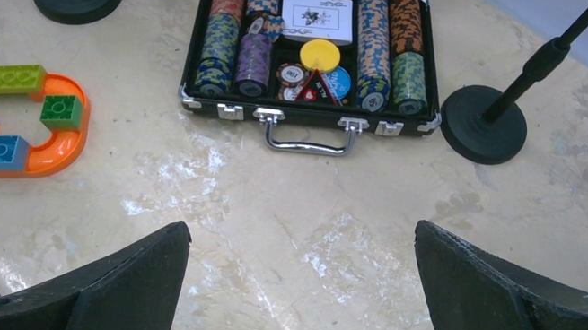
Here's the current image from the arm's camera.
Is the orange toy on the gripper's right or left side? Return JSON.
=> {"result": "left"}
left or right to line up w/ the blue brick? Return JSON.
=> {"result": "left"}
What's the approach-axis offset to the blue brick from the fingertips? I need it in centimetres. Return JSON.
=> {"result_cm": 21.3}
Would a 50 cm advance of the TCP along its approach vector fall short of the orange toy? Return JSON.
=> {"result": false}
